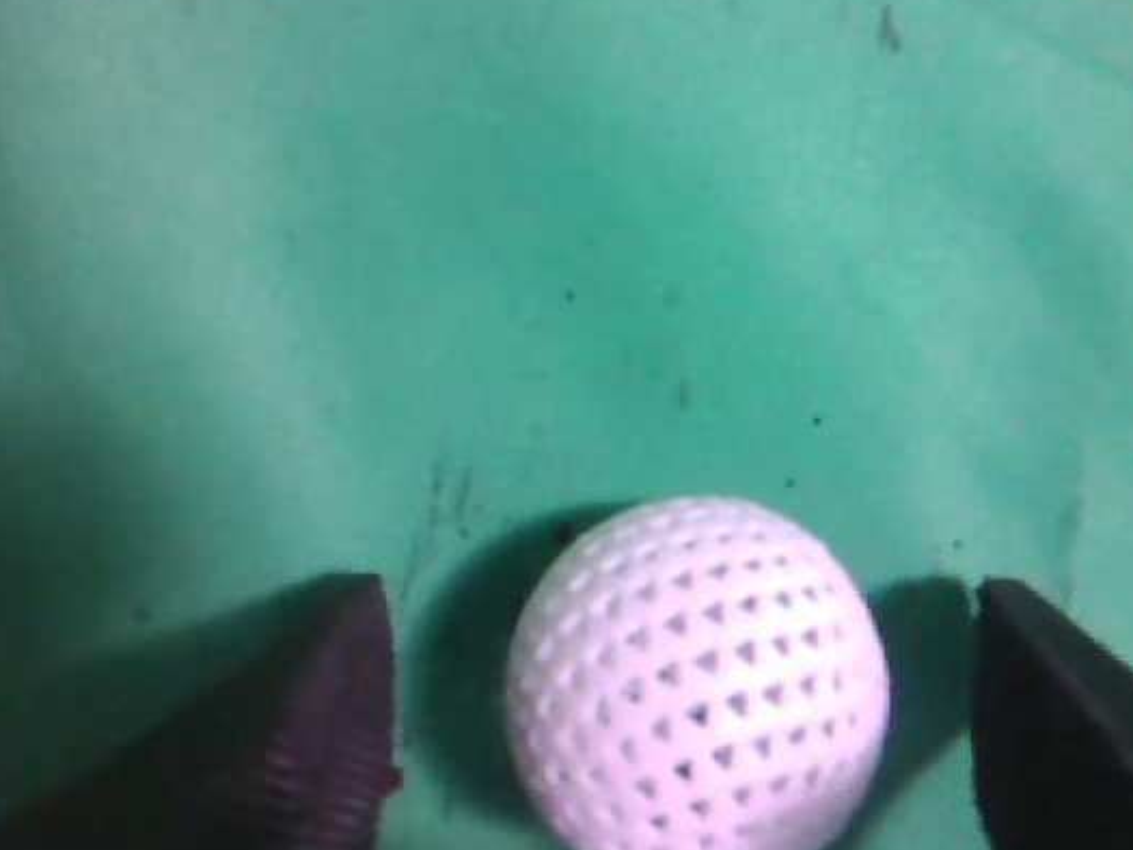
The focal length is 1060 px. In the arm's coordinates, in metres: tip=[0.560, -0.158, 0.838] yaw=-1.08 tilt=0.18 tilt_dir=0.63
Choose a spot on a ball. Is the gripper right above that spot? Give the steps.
Ball: pixel (695, 691)
Spot straight below the gripper: (674, 567)
Error right in the image ≈ 0.002 m
Error up in the image ≈ -0.003 m
Image right, in the arm's axes = (cos(yaw), sin(yaw)) = (cos(-1.08), sin(-1.08)) = (0.471, -0.882)
Image up, in the arm's axes = (-sin(yaw), cos(yaw)) = (0.882, 0.471)
Move = error right × image right + error up × image up = 0.002 × (0.471, -0.882) + (-0.003) × (0.882, 0.471) = (-0.002, -0.003) m
Goal = tip + move = (0.560, -0.158) + (-0.002, -0.003) = (0.558, -0.161) m
Length of the move = √((-0.002)² + (-0.003)²) = 0.004 m
Lined up (within 0.02 m)? 0.004 < 0.02, so yes
